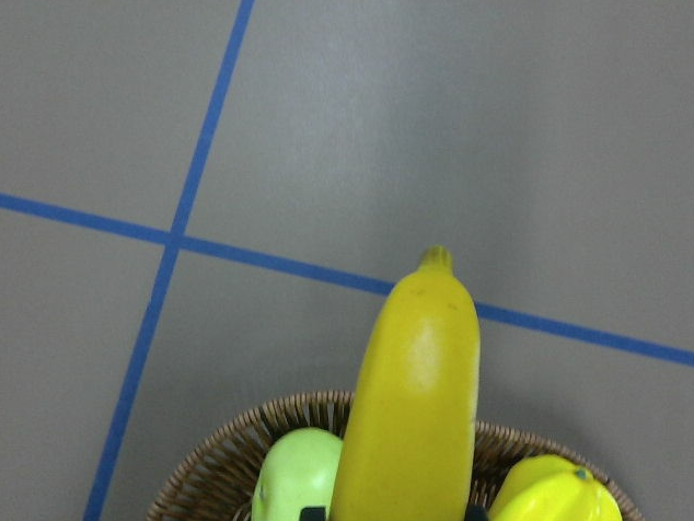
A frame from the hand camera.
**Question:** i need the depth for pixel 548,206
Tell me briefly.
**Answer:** 14.8 inches from the camera.

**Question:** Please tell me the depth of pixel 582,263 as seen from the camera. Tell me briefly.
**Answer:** Somewhere near 14.5 inches.

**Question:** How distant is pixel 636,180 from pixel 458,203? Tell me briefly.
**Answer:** roughly 5.6 inches

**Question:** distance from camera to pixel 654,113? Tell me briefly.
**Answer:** About 15.7 inches from the camera.

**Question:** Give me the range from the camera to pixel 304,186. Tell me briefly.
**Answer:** 14.5 inches.

